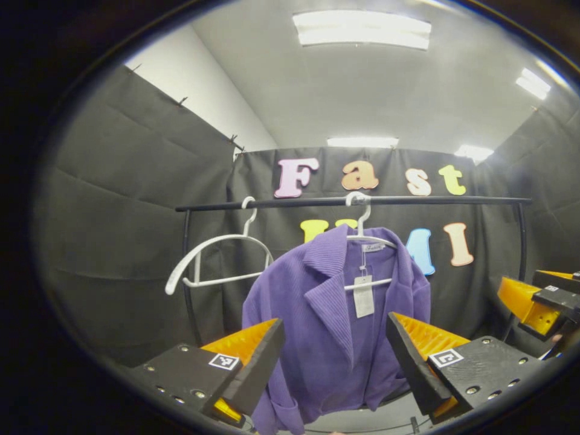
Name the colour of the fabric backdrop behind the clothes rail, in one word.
Black
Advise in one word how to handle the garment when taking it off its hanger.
Gently
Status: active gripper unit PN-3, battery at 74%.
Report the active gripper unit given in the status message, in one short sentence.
The active gripper unit is PN-3.
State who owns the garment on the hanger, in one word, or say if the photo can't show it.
Unknown
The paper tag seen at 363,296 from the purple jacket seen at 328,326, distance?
17 cm.
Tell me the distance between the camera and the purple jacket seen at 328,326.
20 cm.
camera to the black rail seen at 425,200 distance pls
31 cm.
